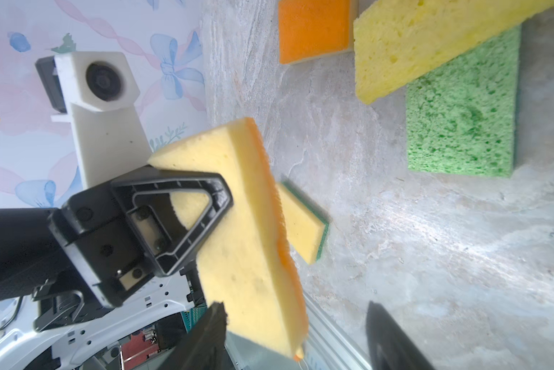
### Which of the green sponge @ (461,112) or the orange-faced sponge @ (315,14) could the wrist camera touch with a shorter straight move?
The green sponge.

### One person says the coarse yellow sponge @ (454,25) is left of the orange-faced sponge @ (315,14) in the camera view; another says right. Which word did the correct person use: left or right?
Right.

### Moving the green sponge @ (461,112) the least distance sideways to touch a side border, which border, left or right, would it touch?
Right.

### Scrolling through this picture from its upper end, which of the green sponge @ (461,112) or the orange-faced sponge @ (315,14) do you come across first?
The orange-faced sponge.

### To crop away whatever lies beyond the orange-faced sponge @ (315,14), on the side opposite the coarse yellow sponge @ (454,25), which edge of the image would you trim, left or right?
Left.

